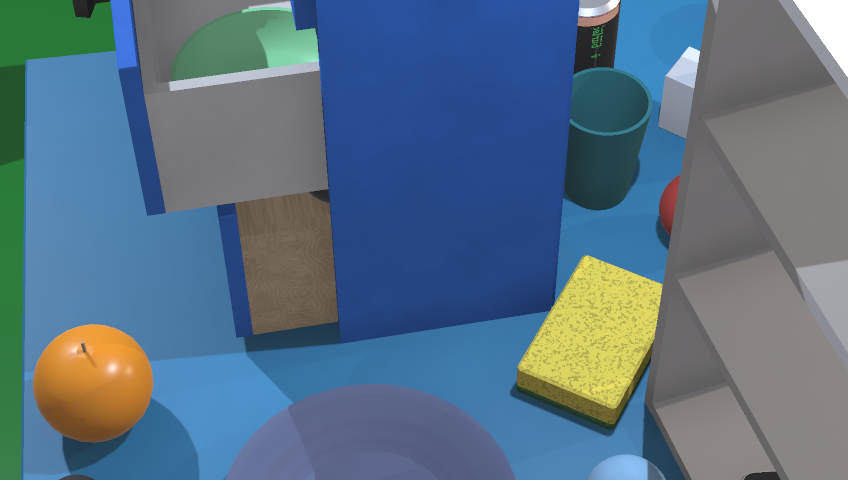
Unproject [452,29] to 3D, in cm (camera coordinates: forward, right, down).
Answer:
(102.1, 1.7, -12.3)

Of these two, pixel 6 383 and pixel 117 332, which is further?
pixel 6 383

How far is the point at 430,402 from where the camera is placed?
1.177 metres

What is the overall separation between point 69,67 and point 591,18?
0.438 m

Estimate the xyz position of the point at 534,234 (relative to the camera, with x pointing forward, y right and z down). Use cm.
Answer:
(118.3, 7.5, -0.4)

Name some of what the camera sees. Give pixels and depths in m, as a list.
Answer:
- cup (604, 153): 1.253 m

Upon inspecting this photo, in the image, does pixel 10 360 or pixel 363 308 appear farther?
pixel 10 360

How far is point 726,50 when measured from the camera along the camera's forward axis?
3.069ft

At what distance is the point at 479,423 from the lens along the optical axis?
1164 millimetres

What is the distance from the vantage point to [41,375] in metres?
1.146

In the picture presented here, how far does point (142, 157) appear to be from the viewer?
3.514ft

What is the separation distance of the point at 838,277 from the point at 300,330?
0.463 m

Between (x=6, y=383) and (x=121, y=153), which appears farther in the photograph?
(x=6, y=383)

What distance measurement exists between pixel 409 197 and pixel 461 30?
5.74 inches

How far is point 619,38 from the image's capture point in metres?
1.433

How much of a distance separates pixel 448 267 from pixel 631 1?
14.99 inches

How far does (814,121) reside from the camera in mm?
966

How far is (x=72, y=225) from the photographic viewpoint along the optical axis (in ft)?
4.291
